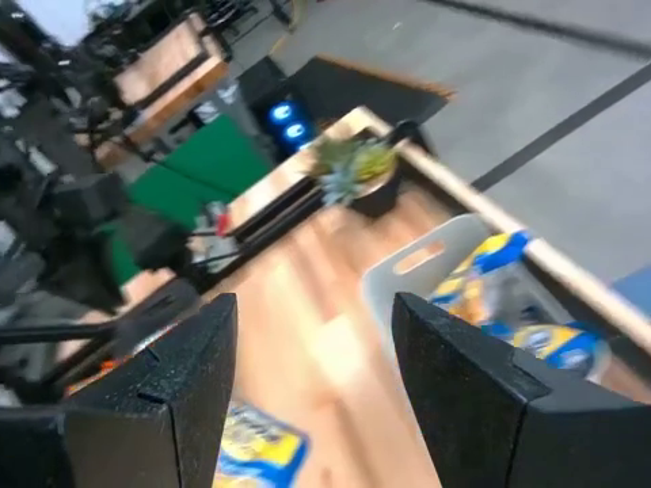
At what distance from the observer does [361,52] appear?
3.039 m

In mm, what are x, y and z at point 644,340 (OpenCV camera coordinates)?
(257, 78, 380)

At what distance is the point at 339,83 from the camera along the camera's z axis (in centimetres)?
289.4

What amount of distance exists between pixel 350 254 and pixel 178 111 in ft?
3.911

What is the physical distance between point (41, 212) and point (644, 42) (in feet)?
7.209

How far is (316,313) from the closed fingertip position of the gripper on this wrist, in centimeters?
48.1

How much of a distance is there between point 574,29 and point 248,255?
6.856 ft

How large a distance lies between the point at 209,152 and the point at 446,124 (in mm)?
1102

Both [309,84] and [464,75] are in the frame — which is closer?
[464,75]

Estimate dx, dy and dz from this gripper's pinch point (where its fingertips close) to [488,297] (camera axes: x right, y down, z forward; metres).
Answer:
(0.133, 0.026, 0.268)

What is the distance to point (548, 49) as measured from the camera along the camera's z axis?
6.825ft

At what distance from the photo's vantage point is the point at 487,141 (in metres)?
1.882

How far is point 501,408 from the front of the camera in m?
0.066

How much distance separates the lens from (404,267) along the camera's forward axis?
49.2cm

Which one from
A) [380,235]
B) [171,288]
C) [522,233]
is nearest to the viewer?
[522,233]

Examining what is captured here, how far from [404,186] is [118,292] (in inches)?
16.22

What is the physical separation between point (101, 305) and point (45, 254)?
7.7 cm

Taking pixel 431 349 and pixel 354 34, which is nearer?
pixel 431 349

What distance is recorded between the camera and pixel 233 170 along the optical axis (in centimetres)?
172.3

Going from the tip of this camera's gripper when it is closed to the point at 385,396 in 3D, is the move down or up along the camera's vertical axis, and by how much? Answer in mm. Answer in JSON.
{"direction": "down", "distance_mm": 141}

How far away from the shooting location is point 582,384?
0.219 ft

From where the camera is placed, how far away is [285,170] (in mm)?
849

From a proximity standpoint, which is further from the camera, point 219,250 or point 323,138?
point 219,250

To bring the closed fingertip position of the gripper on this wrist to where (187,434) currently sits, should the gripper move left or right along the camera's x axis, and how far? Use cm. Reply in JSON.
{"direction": "left", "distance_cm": 2.1}

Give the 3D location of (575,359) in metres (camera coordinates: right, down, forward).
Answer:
(0.178, 0.083, 0.331)

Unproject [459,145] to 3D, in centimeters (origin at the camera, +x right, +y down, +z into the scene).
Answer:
(56.8, -42.2, 194.9)

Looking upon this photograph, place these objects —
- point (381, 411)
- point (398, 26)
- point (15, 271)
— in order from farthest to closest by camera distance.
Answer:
point (398, 26)
point (381, 411)
point (15, 271)
